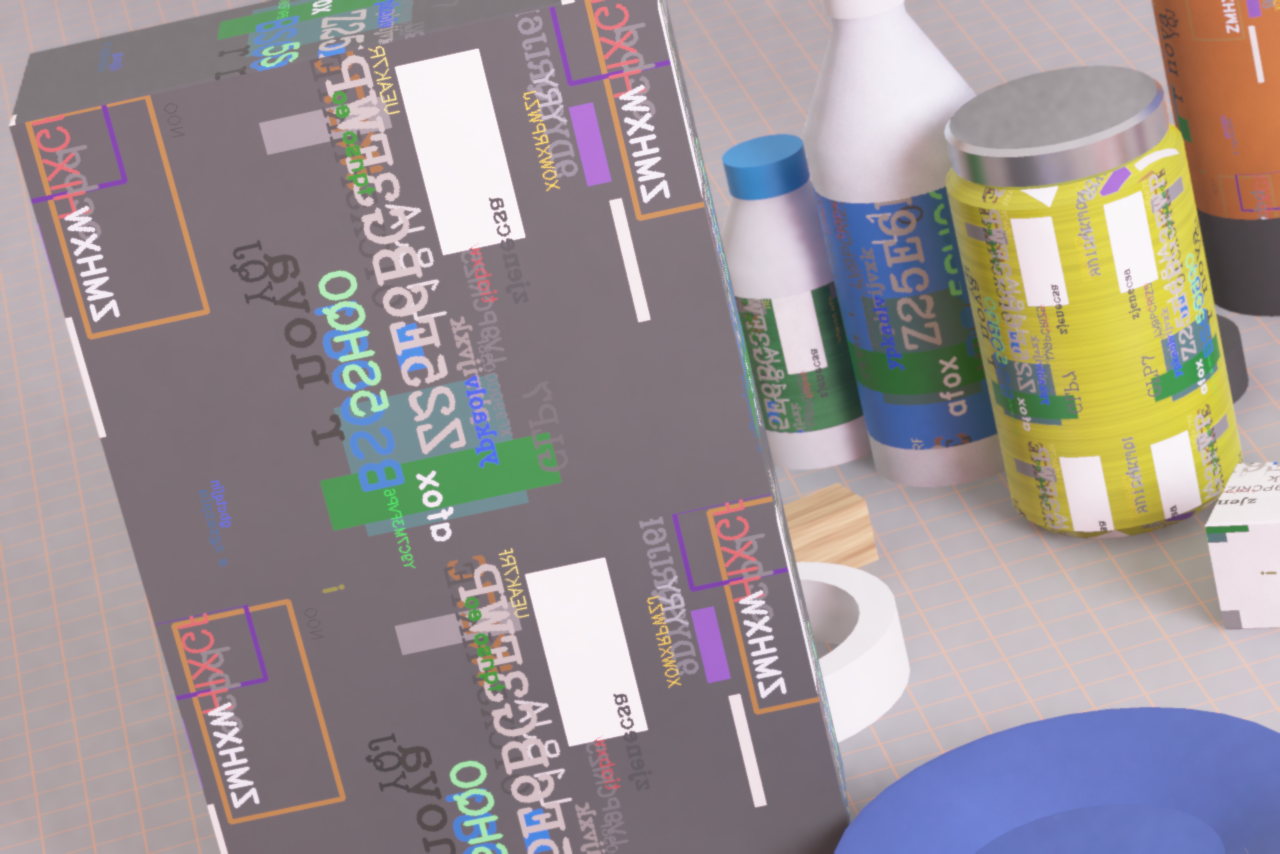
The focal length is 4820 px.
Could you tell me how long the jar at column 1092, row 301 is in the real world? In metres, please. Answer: Around 0.16 meters long.
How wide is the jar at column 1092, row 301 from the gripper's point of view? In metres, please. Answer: I'd say 0.08 meters.
